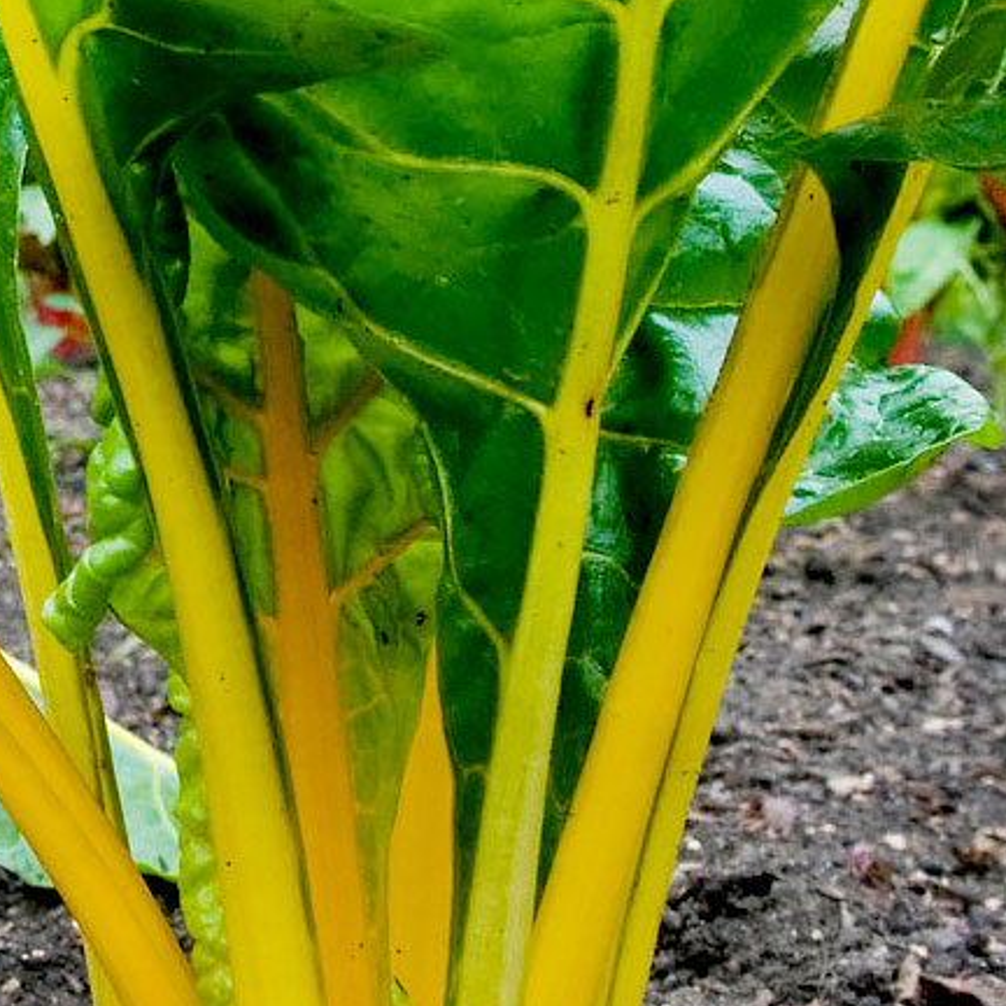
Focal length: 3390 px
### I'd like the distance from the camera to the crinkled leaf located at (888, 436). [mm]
The crinkled leaf located at (888, 436) lies at roughly 566 millimeters from the camera.

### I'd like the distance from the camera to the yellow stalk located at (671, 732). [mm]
The yellow stalk located at (671, 732) lies at roughly 532 millimeters from the camera.

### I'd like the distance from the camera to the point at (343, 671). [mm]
The point at (343, 671) lies at roughly 554 millimeters from the camera.

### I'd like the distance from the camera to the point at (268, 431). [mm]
The point at (268, 431) lies at roughly 541 millimeters from the camera.

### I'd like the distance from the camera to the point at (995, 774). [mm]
The point at (995, 774) lies at roughly 914 millimeters from the camera.

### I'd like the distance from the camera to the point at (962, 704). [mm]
The point at (962, 704) lies at roughly 964 millimeters from the camera.

